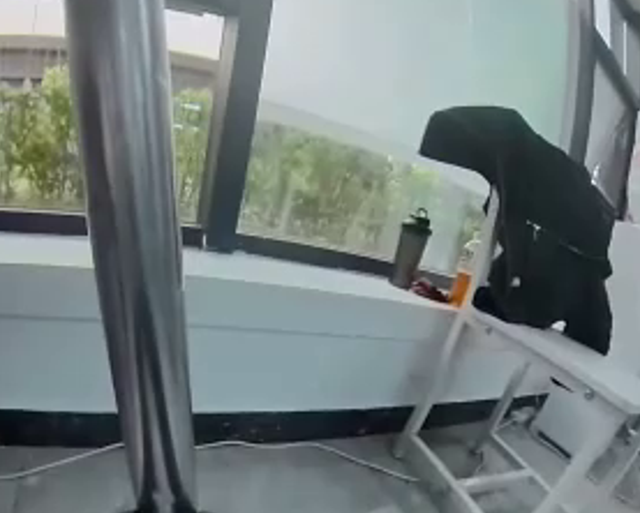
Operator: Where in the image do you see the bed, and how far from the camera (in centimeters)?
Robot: This image doesn't seem to have a bed in it.
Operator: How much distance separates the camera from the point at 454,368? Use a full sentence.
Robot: The distance between the camera and the point at 454,368 comes out to 104.0 cm.
